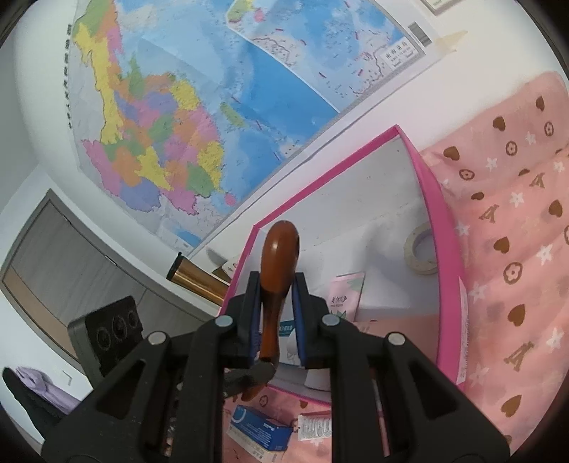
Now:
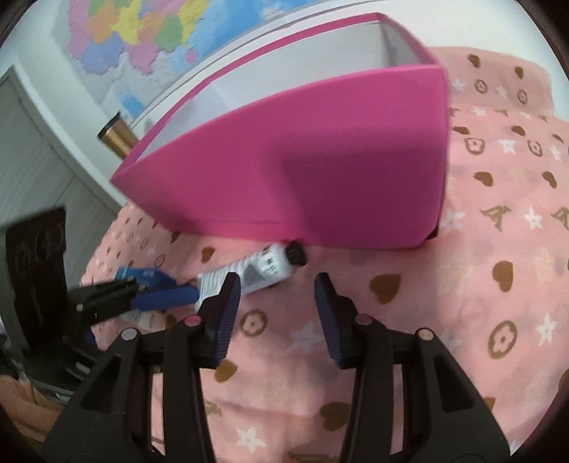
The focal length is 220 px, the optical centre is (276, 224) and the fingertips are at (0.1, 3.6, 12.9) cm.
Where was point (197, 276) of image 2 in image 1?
[297, 417]
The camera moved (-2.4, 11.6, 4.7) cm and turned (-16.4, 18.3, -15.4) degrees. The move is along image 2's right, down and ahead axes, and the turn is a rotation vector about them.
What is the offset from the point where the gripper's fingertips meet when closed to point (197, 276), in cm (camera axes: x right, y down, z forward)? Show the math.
In image 1: (297, 417)
Lens distortion: too large to triangulate
Depth: about 17.7 cm
Right of the camera: about -6.9 cm
Down from the camera: about 4.4 cm
Offset = (right, down, depth) - fingertips = (-6.9, 4.4, 17.7) - (0.1, 3.6, 12.9) = (-7.0, 0.8, 4.8) cm
Would closing now pinch that exact spot? no
